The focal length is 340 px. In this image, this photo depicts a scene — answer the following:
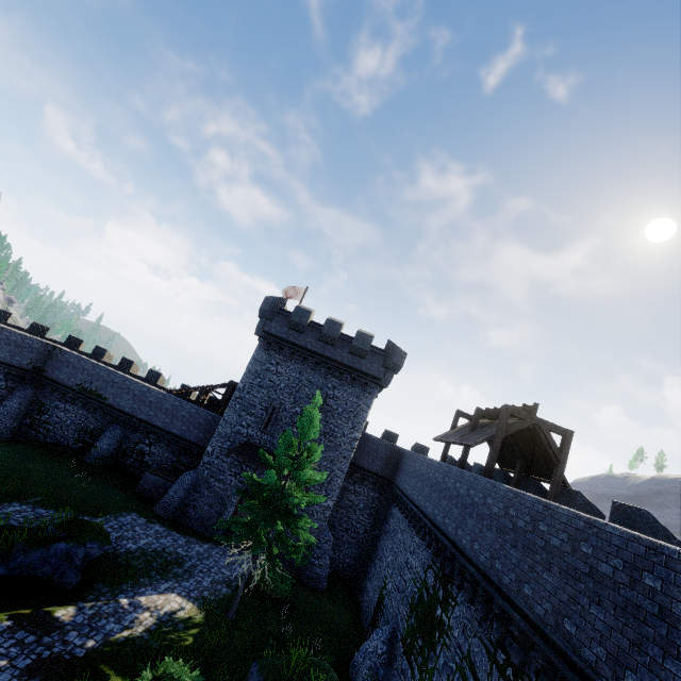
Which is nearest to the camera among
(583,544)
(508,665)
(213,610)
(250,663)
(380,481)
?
(583,544)

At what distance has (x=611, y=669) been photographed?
568 cm

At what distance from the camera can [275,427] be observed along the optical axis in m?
24.8

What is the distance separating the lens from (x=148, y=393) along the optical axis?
2827cm

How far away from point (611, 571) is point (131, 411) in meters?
31.0

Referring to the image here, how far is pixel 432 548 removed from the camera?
1555 cm

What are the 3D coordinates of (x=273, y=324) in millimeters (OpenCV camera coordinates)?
(-5109, -1267, 26156)

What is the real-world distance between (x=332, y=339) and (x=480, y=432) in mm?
12495

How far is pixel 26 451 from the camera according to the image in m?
24.1

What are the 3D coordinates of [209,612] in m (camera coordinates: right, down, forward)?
(-5.94, 12.29, 15.39)

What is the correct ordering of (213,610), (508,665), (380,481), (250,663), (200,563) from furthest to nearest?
(380,481) → (200,563) → (213,610) → (250,663) → (508,665)

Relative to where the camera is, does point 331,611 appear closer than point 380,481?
Yes

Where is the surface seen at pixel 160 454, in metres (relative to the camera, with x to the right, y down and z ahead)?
(-14.62, 9.28, 27.61)

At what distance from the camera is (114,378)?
28.5 meters

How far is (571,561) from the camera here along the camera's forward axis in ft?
23.9

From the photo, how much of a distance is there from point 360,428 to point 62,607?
685 inches

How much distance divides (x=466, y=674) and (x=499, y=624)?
2.24 metres

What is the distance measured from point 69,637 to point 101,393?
2082 cm

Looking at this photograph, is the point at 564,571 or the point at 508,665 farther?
the point at 508,665

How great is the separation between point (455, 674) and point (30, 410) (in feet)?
113

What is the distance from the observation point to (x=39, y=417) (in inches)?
1106

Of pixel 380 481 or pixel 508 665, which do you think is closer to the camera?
pixel 508 665

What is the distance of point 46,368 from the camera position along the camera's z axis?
28562 millimetres
